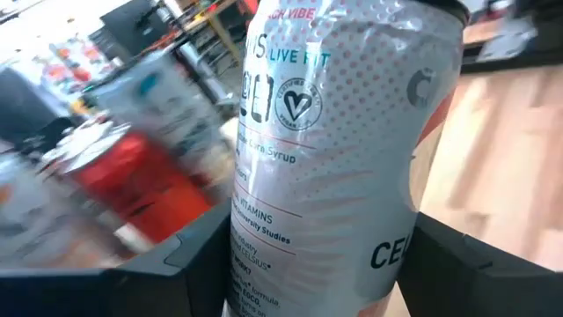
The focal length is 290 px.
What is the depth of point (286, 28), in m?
0.062
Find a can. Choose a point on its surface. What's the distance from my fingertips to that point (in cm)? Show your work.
Where the fingertips would meet: at (310, 211), depth ≈ 11.0 cm
Can: at (120, 165), depth ≈ 20.5 cm
Ahead = object depth − fingertip depth = 20.5 − 11.0 = 9.5 cm
Right of the fingertips ≈ -12.9 cm
Down from the fingertips ≈ -1.6 cm
Straight-line distance = √(ahead² + right² + down²) = √(9.5² + (-12.9)² + (-1.6)²) = 16.1 cm
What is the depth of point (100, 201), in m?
0.206
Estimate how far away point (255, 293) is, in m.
0.078
